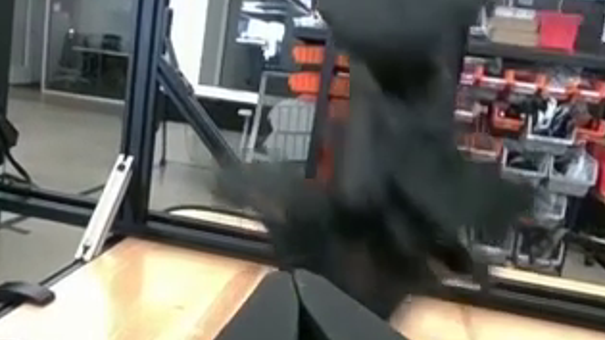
Need depth of the point at <283, 83> from the camera. A rough figure will do.

3041 millimeters.

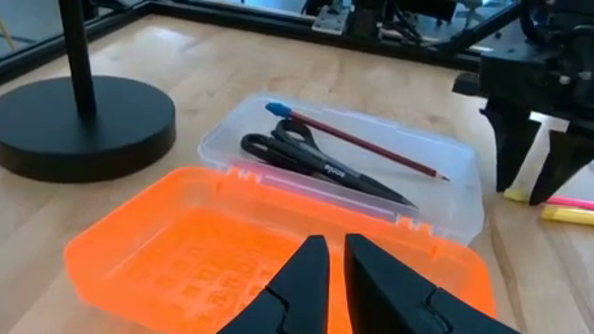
Need depth of the point at <273, 13> from the camera. A rough figure will do.

760 millimeters.

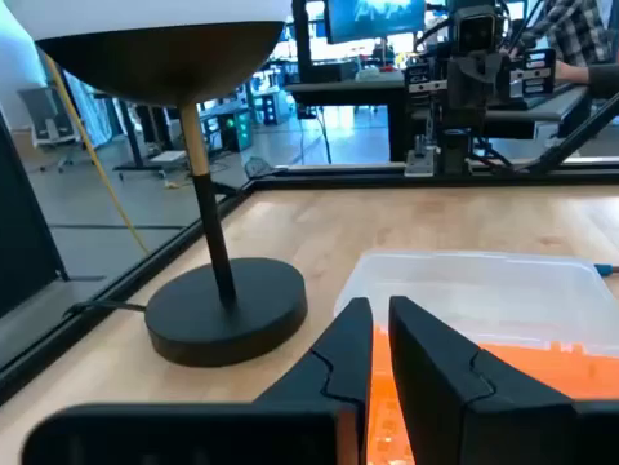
Need depth of the point at <513, 40> from the camera. A rough figure will do.

555 millimeters.

